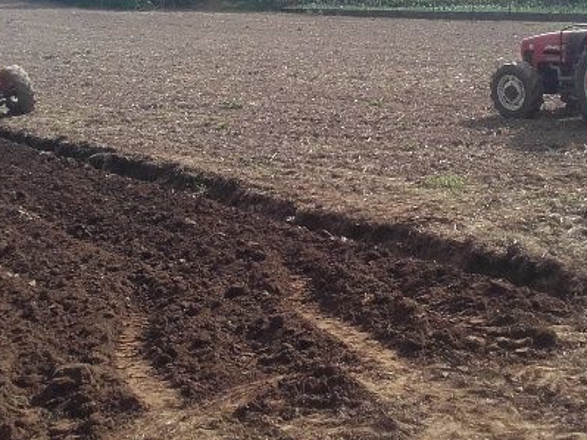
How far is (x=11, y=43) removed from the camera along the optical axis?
33.0 m

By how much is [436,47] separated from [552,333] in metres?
22.4

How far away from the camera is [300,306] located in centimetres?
759

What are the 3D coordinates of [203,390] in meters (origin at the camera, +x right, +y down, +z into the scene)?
(-0.49, 0.92, 6.25)

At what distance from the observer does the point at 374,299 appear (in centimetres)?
757

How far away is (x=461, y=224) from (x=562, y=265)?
4.56 ft

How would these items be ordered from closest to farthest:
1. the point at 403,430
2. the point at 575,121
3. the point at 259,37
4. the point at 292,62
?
the point at 403,430 → the point at 575,121 → the point at 292,62 → the point at 259,37

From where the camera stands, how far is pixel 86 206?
10.6 metres

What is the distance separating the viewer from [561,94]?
46.5 feet

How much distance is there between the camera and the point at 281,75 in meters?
21.7

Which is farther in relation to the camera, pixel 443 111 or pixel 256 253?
pixel 443 111

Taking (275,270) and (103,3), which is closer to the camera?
(275,270)

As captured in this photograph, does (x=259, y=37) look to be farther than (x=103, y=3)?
No

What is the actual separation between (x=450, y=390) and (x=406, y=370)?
0.38m

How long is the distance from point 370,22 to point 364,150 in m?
30.7

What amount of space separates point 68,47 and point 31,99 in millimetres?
14172

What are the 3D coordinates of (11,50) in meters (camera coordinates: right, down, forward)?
(-7.59, -4.55, 30.18)

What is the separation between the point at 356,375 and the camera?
633 centimetres

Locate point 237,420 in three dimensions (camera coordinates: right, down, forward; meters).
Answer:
(-0.28, 1.01, 5.87)

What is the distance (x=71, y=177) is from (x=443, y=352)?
256 inches

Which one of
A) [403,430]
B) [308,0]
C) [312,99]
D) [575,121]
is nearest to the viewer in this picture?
[403,430]

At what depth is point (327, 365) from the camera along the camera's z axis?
6.43 metres

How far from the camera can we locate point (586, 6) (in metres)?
50.3
